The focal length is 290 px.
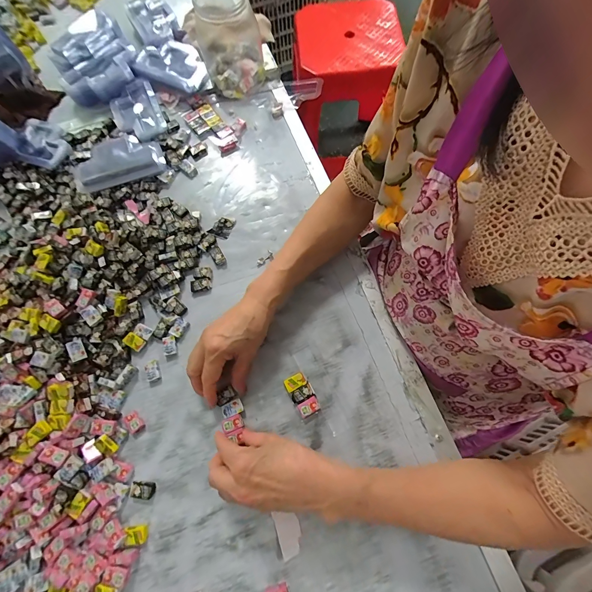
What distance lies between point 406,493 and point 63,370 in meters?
0.42

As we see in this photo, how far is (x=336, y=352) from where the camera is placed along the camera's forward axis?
399 mm

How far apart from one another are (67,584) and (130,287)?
0.34 meters

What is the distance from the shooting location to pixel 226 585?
0.33 m

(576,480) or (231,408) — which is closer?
(576,480)

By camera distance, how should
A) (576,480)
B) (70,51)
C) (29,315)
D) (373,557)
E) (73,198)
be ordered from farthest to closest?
(70,51), (73,198), (29,315), (373,557), (576,480)

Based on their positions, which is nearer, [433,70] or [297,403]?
[433,70]

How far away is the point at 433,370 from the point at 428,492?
14.2 cm

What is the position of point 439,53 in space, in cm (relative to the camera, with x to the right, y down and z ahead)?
(10.5, -17.8, 21.7)

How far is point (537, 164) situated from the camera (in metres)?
0.18

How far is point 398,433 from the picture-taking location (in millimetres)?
366

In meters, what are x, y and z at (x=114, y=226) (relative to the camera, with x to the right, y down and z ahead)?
(-0.282, -0.107, 0.457)

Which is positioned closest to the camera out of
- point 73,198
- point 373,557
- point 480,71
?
point 480,71

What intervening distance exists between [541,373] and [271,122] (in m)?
0.53

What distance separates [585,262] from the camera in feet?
0.56

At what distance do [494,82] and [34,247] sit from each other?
576 millimetres

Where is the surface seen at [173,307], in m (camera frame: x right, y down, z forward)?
(-0.175, 0.017, 0.422)

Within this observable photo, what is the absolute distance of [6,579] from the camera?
1.090 ft

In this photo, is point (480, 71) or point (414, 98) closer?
point (480, 71)

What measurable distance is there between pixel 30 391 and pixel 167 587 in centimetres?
27.8

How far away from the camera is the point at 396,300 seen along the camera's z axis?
15.08 inches

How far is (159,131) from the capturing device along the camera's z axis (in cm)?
50.3

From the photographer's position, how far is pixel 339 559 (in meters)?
0.33
